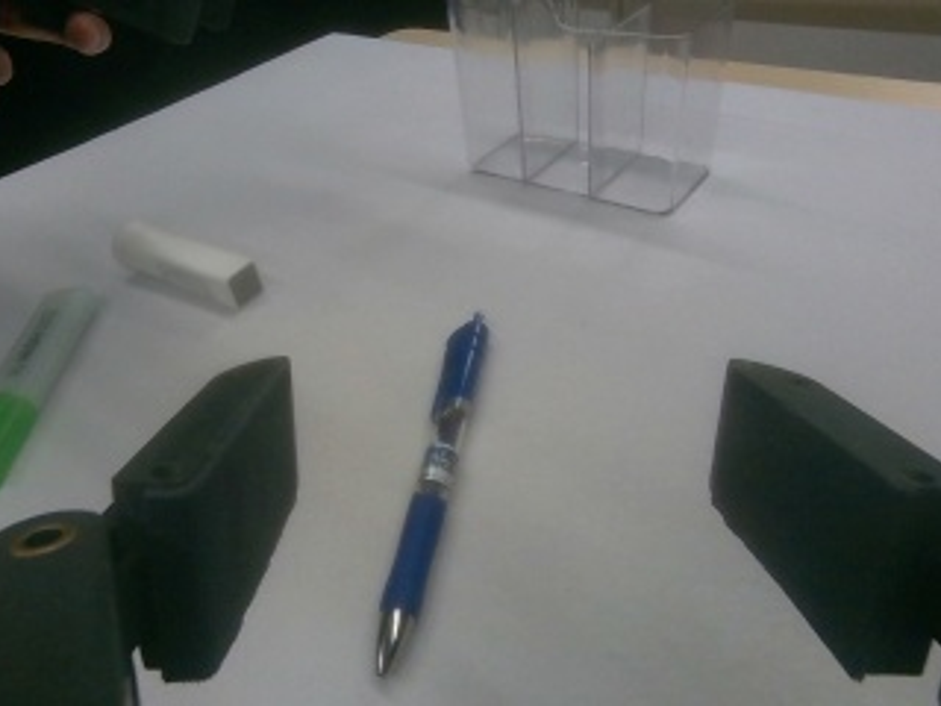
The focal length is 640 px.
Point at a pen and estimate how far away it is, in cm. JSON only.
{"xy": [439, 448], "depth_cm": 21.6}
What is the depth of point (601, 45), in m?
0.283
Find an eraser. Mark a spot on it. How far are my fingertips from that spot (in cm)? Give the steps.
Where the fingertips would meet: at (496, 390), depth ≈ 11.2 cm
Eraser: at (186, 266), depth ≈ 31.0 cm
Ahead = object depth - fingertip depth = 31.0 - 11.2 = 19.8 cm
Right of the fingertips ≈ -13.5 cm
Down from the fingertips ≈ -4.9 cm
Distance = √(ahead² + right² + down²) = √(19.8² + (-13.5)² + (-4.9)²) = 24.5 cm
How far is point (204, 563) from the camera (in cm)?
6.7
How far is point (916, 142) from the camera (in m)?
0.341
